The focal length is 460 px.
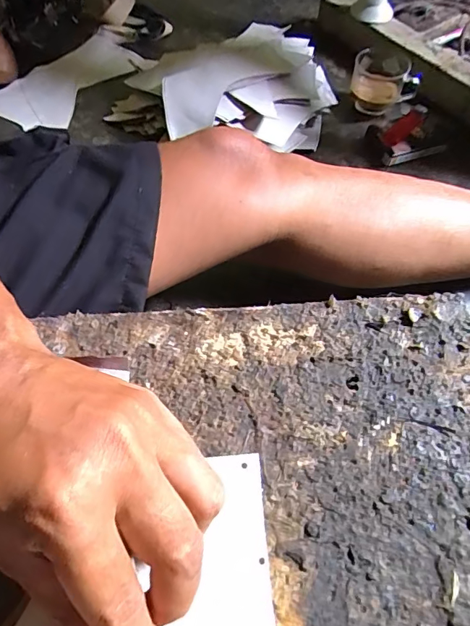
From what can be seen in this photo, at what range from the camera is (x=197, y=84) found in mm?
559

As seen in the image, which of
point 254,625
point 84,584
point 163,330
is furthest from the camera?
point 163,330

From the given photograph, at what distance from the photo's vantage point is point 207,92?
0.55 m

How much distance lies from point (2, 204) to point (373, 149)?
1.487 ft

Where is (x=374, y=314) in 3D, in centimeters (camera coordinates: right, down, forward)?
(8.8, 0.1, 29.0)

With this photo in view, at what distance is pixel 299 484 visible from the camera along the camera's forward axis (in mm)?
236

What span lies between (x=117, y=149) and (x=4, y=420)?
0.27 metres

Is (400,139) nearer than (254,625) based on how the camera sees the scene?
No

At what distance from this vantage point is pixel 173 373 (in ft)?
0.88

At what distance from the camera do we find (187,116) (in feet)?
1.83

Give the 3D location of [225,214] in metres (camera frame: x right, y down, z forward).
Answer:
(-0.008, -0.081, 0.379)

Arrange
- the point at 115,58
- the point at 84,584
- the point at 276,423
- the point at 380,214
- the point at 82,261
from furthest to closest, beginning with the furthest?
the point at 115,58
the point at 380,214
the point at 82,261
the point at 276,423
the point at 84,584

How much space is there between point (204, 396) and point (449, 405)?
13.8cm

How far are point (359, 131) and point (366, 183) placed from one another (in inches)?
9.34

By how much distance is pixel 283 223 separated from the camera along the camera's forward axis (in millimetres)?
401

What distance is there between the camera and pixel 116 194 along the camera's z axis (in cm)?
35.4

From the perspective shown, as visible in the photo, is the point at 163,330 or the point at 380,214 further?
the point at 380,214

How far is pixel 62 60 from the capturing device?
0.70 m

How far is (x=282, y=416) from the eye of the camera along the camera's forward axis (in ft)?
0.84

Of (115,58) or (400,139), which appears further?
(115,58)

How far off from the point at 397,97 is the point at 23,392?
2.148 ft

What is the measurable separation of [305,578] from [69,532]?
0.396 feet

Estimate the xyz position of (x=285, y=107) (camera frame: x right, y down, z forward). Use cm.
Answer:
(6.5, -26.3, 59.0)
